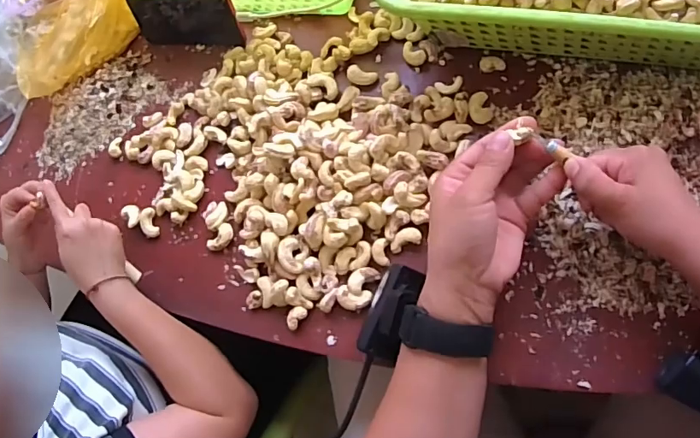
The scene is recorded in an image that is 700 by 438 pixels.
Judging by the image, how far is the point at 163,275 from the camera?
489mm

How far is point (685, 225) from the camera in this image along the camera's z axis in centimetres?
27.9

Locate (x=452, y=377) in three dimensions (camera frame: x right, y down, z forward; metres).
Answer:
(0.064, 0.106, 0.331)

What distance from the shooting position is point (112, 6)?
566 mm

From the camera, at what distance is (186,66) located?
0.570m

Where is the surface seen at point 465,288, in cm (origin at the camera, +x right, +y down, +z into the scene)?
(7.3, 4.6, 33.2)

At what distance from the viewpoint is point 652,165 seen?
29.5 centimetres

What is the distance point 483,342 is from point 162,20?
562 millimetres

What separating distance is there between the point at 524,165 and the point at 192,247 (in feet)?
1.003

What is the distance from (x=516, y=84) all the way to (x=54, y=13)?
62.6 cm

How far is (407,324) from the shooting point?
347mm

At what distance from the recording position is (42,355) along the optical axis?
401 mm

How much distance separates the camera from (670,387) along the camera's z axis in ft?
0.974

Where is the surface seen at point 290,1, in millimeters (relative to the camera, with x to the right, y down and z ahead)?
(-66, -221, 510)

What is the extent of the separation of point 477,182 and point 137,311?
30.0 centimetres

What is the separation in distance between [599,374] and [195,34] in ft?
1.836

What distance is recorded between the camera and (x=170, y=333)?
1.394 ft
